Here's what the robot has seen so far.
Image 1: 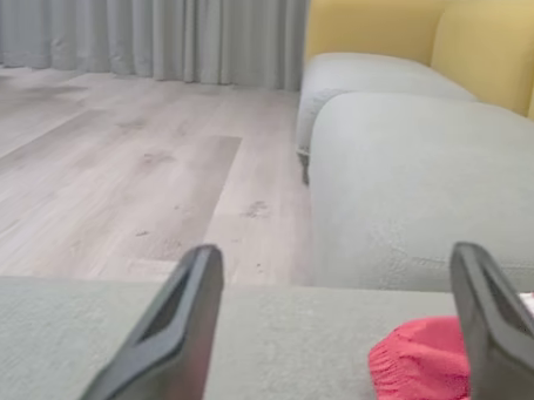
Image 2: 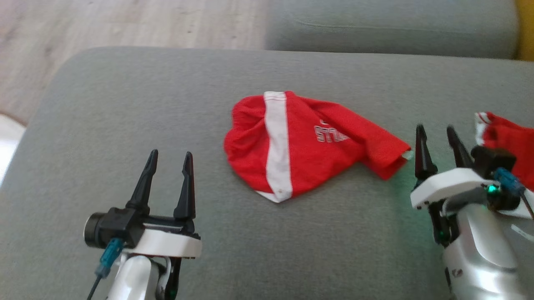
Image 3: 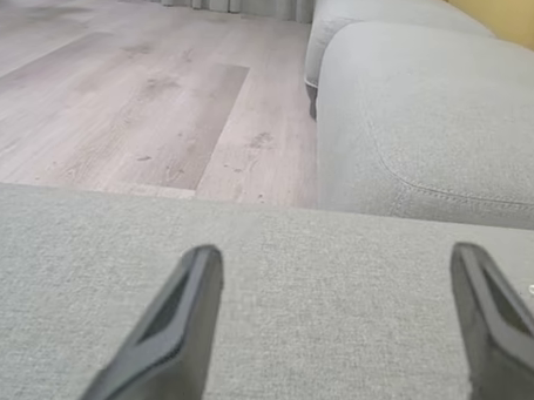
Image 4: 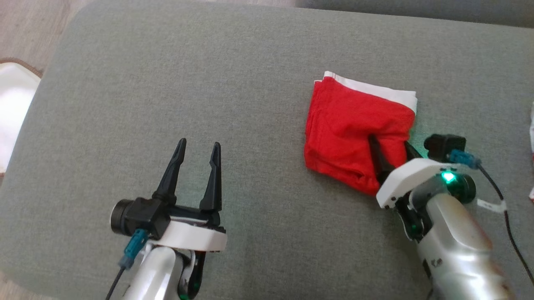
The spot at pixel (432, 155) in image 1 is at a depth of 0.88m.
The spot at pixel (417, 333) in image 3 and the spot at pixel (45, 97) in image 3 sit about 1.64m from each other.
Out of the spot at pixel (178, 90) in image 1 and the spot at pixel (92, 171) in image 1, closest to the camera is the spot at pixel (92, 171) in image 1.
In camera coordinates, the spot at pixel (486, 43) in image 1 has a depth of 1.94m.
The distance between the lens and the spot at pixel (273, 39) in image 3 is 2.91m.
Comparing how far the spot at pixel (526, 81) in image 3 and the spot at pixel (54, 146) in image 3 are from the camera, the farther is the spot at pixel (54, 146) in image 3.
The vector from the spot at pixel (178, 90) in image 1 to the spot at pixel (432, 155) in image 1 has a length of 2.61m.
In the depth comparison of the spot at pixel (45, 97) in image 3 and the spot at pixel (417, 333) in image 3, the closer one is the spot at pixel (417, 333) in image 3.
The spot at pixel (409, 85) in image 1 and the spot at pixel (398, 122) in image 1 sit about 0.68m from each other.
